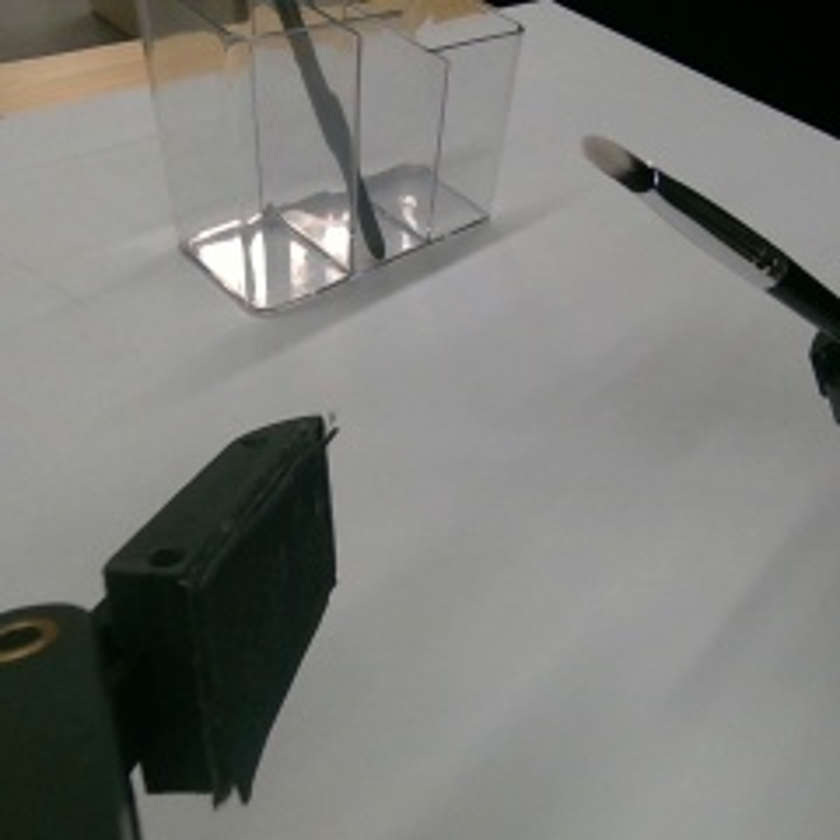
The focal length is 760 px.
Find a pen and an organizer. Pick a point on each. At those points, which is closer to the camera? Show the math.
Pen: pixel (715, 232), depth ≈ 12.5 cm
Organizer: pixel (330, 103), depth ≈ 24.5 cm
Comparison: 12.5 < 24.5
Answer: pen
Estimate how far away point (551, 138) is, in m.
0.424
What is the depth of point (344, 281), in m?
0.303
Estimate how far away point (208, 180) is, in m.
0.260
